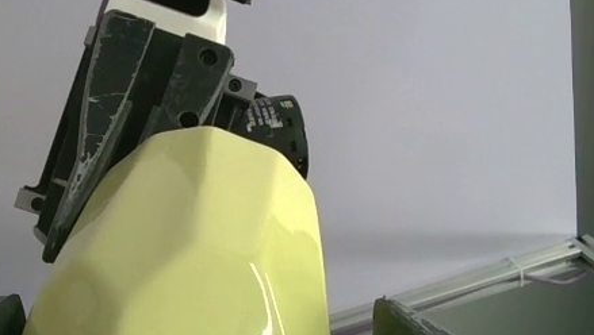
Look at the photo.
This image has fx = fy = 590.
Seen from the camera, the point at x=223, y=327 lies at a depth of 111 millimeters.
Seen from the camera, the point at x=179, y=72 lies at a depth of 239 millimeters.
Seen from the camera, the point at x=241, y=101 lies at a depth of 276 millimeters.
